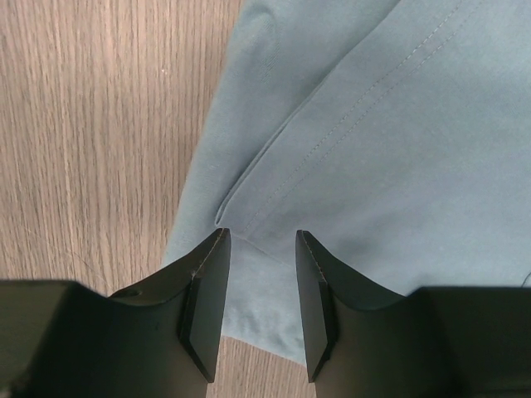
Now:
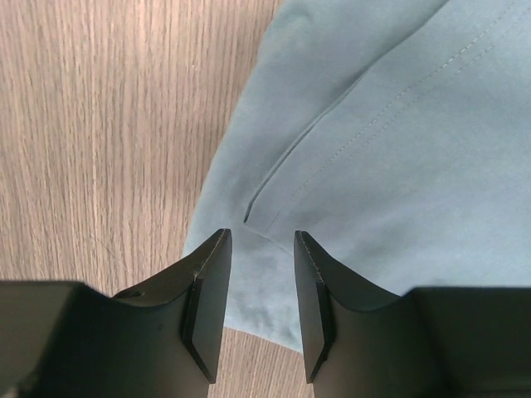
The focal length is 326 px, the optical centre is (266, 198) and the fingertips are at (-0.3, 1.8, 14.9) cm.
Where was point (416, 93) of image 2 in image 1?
[384, 87]
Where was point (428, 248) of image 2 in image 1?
[411, 241]
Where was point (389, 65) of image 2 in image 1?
[356, 60]
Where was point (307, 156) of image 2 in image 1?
[281, 156]
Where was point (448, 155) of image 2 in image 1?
[421, 147]
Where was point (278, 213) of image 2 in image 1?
[256, 216]
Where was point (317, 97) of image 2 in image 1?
[287, 95]
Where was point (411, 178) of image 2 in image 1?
[387, 173]
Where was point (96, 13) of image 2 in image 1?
[61, 21]
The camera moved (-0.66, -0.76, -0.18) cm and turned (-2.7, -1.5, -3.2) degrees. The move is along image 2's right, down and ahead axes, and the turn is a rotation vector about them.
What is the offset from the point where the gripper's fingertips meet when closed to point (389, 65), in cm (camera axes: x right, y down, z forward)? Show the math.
Match in image 1: (356, 60)
Lens distortion: small
Without the rotation = (356, 60) rotated by (2.7, 1.5, 3.2) degrees = (376, 46)
Parallax in y = 46 - 65 = -19 px
Pixels from centre = 46 - 198 = -152 px
Depth = (focal length · move down - pixels from centre · move ahead) / parallax = (326 · (-0.76) - (-152) · (-0.18)) / (-19) = (-247.76 - 27.36) / (-19) = -275.12 / (-19) = 14.5 cm
Right of the camera = (x - centre x) · depth / focal length = (389 - 266) · 14.5 / 326 = 5.5 cm
Down from the camera = (y - centre y) · depth / focal length = (65 - 198) · 14.5 / 326 = -5.9 cm
Offset = (right, down, depth) - fingertips = (5.5, -5.9, 14.5) - (-0.3, 1.8, 14.9) = (5.8, -7.7, -0.4) cm
Would closing now pinch that exact spot? no
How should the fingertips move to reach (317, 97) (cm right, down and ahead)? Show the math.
Match in image 1: (287, 95)
Lens distortion: small
Without the rotation = (287, 95) rotated by (2.7, 1.5, 3.2) degrees = (302, 79)
Parallax in y = 79 - 97 = -18 px
Pixels from centre = 79 - 198 = -119 px
Depth = (focal length · move down - pixels from centre · move ahead) / parallax = (326 · (-0.76) - (-119) · (-0.18)) / (-18) = (-247.76 - 21.42) / (-18) = -269.18 / (-18) = 15.0 cm
Right of the camera = (x - centre x) · depth / focal length = (317 - 266) · 15.0 / 326 = 2.3 cm
Down from the camera = (y - centre y) · depth / focal length = (97 - 198) · 15.0 / 326 = -4.6 cm
Offset = (right, down, depth) - fingertips = (2.3, -4.6, 15.0) - (-0.3, 1.8, 14.9) = (2.6, -6.4, 0.1) cm
Would closing now pinch that exact spot? no
